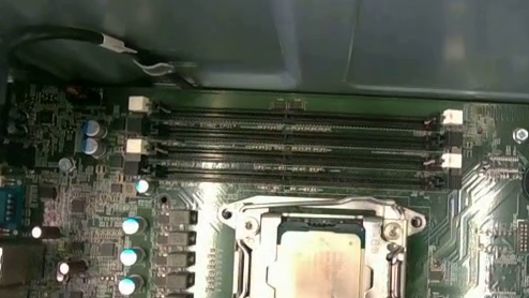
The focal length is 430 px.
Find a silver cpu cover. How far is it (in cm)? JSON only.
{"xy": [319, 273], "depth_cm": 20.2}
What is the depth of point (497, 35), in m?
0.15
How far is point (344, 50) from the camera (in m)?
0.17
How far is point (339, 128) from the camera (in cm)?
21.3
